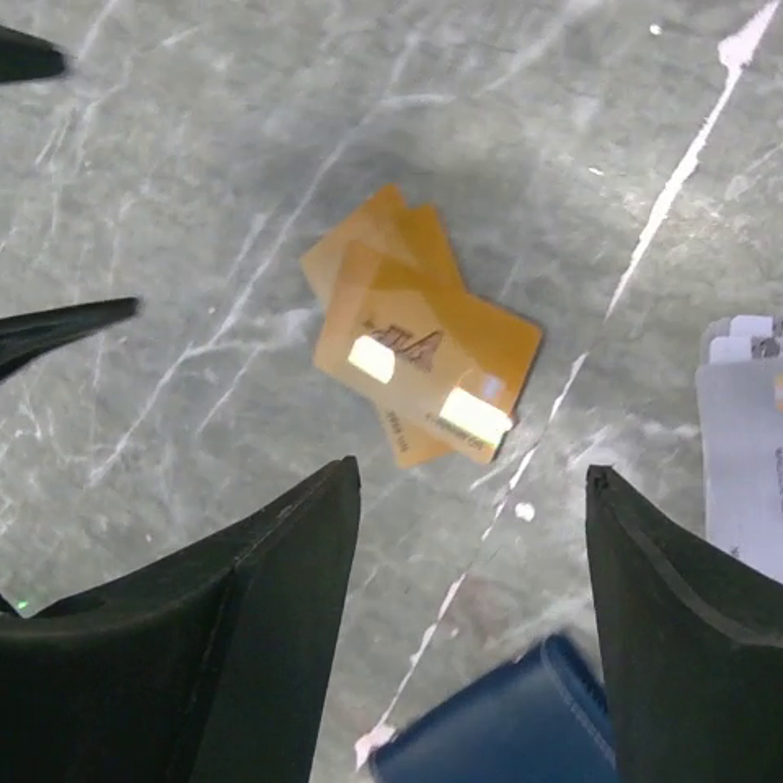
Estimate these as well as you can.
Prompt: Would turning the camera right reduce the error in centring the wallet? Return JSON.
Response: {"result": "yes"}

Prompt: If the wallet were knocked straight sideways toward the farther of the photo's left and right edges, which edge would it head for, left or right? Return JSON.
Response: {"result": "left"}

